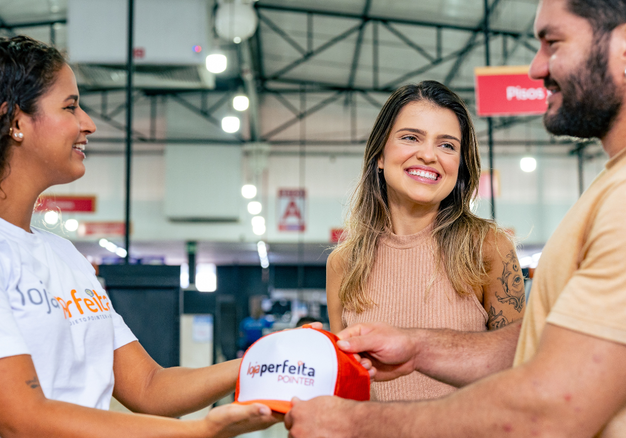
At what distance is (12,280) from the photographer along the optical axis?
4.25ft

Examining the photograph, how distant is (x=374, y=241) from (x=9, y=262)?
4.07ft

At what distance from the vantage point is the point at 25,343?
1220 millimetres

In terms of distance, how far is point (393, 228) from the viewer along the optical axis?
7.11 ft

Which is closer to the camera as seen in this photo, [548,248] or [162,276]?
[548,248]

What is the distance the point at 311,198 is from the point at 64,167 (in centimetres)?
1432

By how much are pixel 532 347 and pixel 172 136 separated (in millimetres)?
14969

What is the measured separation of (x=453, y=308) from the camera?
6.22ft

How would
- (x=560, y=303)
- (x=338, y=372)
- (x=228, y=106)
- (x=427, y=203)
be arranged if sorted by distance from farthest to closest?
(x=228, y=106) > (x=427, y=203) > (x=338, y=372) > (x=560, y=303)

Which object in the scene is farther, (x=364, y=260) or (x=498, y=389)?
(x=364, y=260)

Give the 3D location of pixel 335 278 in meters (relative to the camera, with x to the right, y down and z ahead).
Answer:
(0.09, 0.23, 2.19)

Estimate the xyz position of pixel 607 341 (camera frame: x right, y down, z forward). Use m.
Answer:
(0.48, 0.20, 0.93)

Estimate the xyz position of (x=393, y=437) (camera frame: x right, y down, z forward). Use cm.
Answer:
(16, 43, 111)

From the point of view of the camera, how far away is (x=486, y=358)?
1.62 metres

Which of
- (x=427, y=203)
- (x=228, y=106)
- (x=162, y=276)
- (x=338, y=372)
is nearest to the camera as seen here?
(x=338, y=372)

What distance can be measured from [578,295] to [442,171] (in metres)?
1.06

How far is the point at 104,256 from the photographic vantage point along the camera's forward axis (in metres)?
18.1

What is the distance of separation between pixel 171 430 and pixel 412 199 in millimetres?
1120

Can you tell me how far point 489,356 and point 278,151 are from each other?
1454cm

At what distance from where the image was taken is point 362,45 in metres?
12.5

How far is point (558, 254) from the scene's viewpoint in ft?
3.62

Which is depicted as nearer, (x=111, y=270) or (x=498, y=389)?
(x=498, y=389)

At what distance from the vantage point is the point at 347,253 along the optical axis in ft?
7.11
